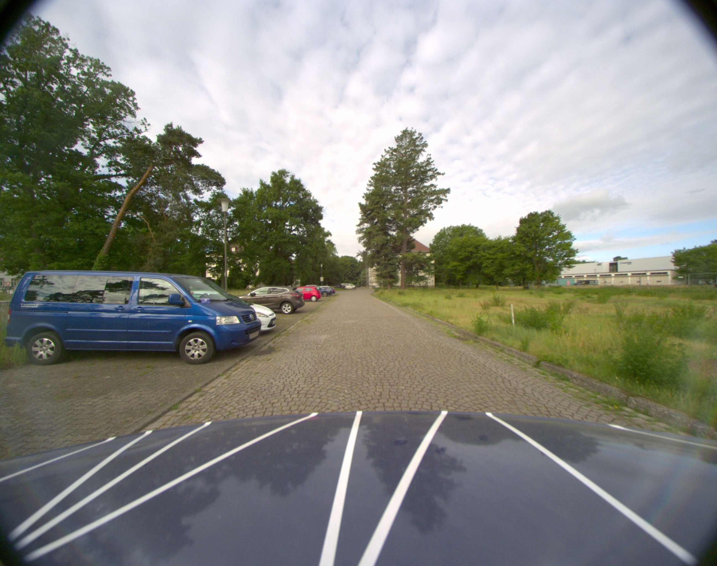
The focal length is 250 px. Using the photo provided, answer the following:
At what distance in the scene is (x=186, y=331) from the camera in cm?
511

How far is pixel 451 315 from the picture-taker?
1165 cm

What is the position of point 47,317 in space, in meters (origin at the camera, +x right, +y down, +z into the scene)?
(-6.23, 0.62, 5.02)

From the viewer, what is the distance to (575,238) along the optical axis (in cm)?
3334

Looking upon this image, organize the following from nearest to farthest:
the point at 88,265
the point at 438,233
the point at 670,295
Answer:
the point at 670,295 < the point at 88,265 < the point at 438,233

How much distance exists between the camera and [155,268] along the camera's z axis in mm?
27877

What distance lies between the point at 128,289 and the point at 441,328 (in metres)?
9.14

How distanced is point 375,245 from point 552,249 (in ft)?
90.7

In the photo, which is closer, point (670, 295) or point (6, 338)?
point (6, 338)

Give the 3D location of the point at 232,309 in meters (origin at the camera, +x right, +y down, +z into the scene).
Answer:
(-3.12, 0.58, 6.15)

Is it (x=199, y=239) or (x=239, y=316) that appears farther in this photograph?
(x=199, y=239)

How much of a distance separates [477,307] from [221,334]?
14270 millimetres

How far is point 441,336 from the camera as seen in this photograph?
808 cm

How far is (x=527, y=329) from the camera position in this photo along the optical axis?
23.2 ft

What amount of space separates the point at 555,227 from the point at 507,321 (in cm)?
3340

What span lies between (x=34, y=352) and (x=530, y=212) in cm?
4503

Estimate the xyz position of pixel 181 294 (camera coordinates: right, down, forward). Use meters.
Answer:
(-3.88, 0.19, 5.46)

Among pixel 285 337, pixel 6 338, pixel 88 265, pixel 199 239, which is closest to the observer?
pixel 6 338

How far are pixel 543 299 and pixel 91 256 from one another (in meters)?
45.8

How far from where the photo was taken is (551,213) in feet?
116

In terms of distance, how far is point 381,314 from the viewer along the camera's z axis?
13.3 m

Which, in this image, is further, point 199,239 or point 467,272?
point 467,272

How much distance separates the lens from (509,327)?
7876mm
